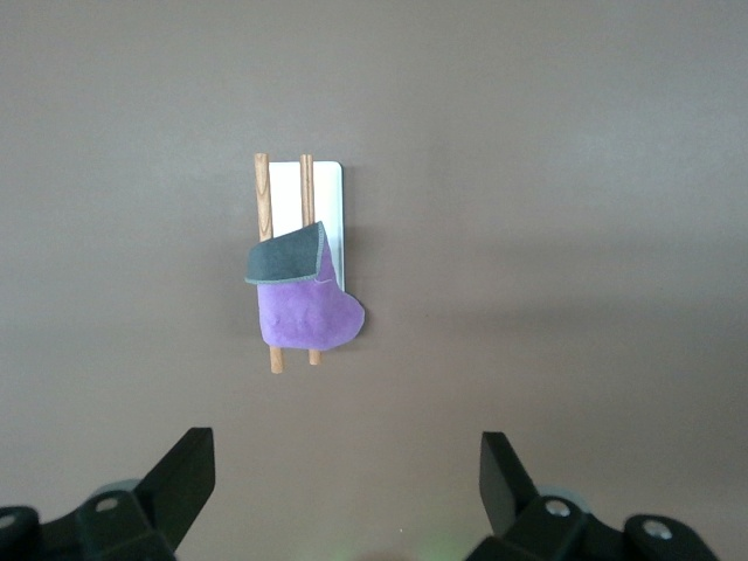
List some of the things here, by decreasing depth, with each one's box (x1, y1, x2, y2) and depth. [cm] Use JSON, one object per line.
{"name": "white rectangular box", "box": [270, 161, 345, 290], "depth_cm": 58.4}
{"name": "purple cloth", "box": [257, 236, 365, 351], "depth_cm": 50.9}
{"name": "wooden stick", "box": [300, 154, 321, 366], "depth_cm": 48.8}
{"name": "wooden stick", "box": [255, 153, 284, 374], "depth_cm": 47.2}

